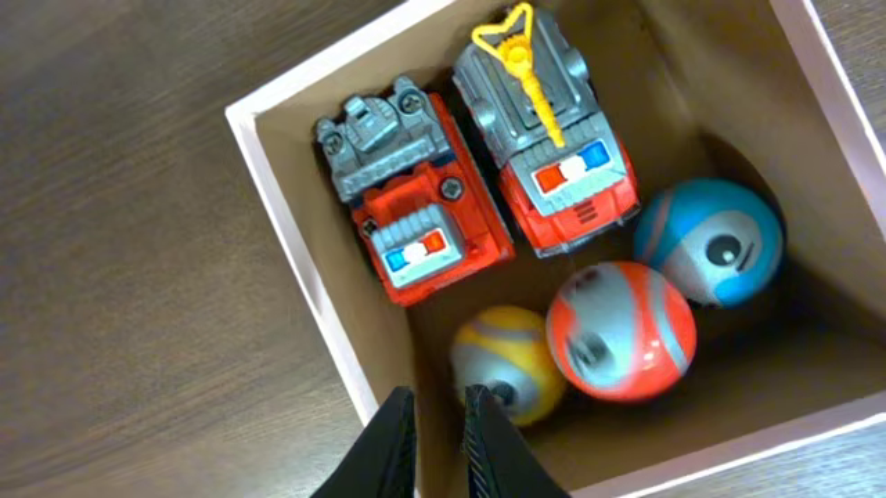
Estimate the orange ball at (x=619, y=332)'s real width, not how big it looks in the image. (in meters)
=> About 0.062 m across.
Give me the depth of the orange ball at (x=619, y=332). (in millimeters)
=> 180 mm from the camera.
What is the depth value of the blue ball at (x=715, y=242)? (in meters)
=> Its depth is about 0.190 m.
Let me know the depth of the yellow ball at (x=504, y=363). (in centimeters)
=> I'd say 20.3 cm.
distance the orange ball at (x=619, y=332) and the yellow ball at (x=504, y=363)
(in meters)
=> It's about 0.052 m.
